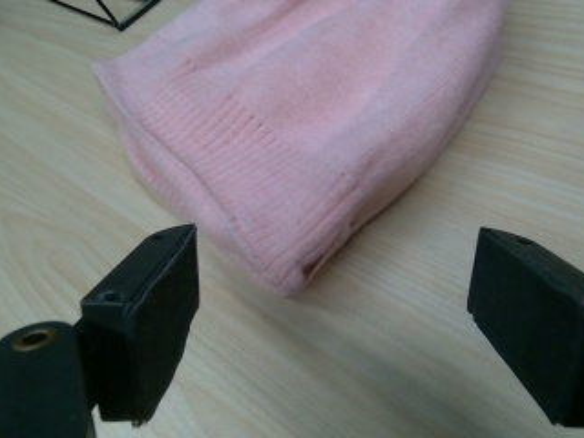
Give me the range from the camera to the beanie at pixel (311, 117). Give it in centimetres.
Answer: 17.9 centimetres
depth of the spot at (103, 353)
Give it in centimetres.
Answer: 6.5 centimetres
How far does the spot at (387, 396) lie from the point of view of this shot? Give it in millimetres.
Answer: 128 millimetres
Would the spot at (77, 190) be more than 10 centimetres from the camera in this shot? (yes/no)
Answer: Yes
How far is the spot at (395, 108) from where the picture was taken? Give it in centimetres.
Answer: 15.8 centimetres
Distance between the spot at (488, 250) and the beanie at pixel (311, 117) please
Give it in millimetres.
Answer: 110 millimetres
